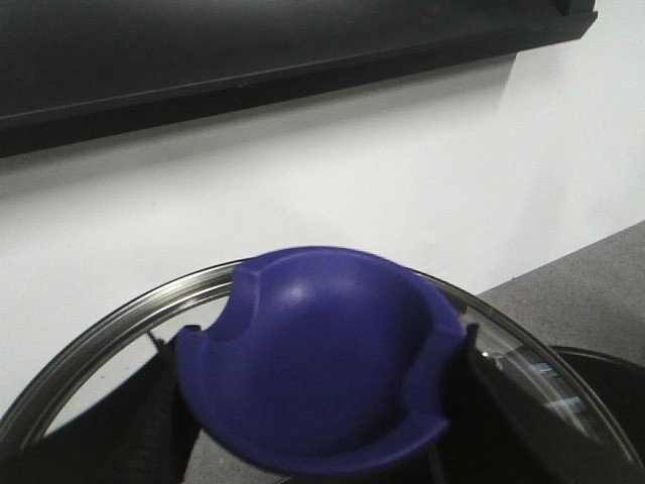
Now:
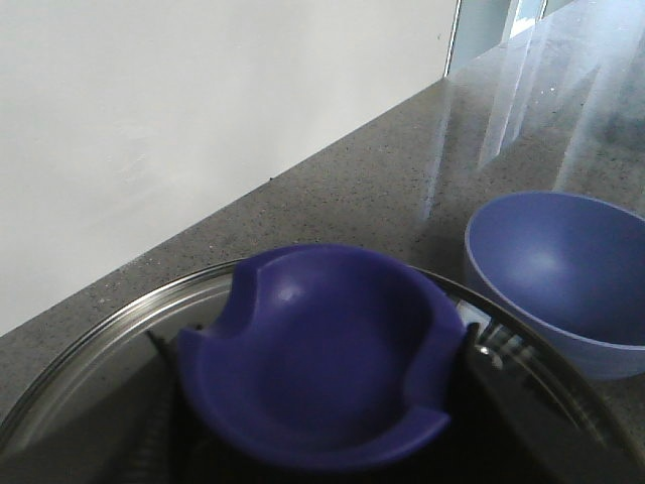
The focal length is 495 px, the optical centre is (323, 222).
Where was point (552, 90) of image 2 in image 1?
out of view
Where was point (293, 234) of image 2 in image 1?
[534, 326]
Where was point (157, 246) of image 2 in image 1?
hidden
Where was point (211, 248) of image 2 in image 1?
hidden
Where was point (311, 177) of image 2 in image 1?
[549, 281]
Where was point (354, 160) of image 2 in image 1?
[590, 271]
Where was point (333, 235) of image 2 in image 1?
[569, 333]
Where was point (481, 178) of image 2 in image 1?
out of view
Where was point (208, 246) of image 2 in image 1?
hidden
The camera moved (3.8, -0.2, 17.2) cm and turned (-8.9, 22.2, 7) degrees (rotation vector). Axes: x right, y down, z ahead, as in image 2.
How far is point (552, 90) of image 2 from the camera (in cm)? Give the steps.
In image 1: out of view, so can't triangulate
Estimated depth ~ 70.8 cm
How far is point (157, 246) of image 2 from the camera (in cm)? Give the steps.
In image 1: hidden, so can't triangulate
Estimated depth ~ 42.3 cm
